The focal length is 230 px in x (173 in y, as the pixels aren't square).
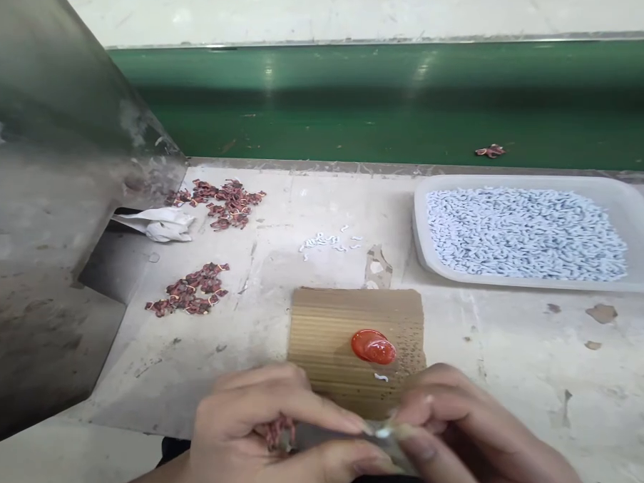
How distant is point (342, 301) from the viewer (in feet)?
0.85

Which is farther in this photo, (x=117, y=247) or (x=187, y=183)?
(x=187, y=183)

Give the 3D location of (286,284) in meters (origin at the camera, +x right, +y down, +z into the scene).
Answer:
(-0.043, 0.068, 0.263)

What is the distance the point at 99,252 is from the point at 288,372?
1.037 ft

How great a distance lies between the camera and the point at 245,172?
1.041 feet

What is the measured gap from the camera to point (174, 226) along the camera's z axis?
0.24m

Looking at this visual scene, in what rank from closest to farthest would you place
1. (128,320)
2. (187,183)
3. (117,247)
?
(128,320)
(117,247)
(187,183)

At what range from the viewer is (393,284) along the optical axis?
0.917 feet

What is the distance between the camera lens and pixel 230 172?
1.035ft

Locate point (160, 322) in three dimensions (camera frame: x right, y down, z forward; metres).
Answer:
(-0.183, 0.123, 0.227)

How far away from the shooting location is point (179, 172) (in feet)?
0.97

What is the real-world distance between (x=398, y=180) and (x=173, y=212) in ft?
1.00

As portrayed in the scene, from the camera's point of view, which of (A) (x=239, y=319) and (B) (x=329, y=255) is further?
(B) (x=329, y=255)

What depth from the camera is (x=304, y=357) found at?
23.1 cm

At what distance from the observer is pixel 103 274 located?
0.24 metres

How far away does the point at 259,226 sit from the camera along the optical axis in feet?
0.95

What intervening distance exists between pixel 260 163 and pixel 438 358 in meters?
0.38

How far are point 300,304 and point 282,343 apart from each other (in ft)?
0.18

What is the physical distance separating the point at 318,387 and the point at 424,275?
19.5 cm

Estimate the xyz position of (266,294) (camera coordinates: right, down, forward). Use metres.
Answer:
(-0.065, 0.082, 0.256)

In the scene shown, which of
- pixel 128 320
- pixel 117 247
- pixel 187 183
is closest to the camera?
pixel 128 320

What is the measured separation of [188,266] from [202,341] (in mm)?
115

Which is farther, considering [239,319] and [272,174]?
[272,174]
